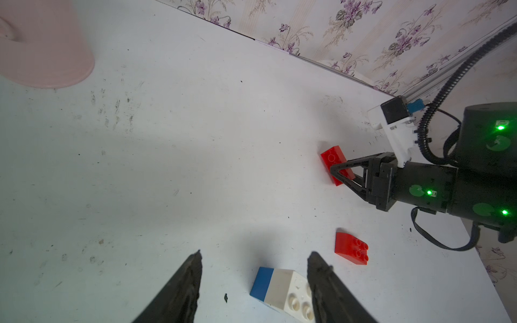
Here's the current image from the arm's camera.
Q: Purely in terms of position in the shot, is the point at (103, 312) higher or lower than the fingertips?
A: lower
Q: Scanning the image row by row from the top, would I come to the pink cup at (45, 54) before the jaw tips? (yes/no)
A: yes
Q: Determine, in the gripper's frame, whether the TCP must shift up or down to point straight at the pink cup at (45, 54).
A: up
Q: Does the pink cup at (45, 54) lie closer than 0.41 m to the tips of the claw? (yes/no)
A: yes
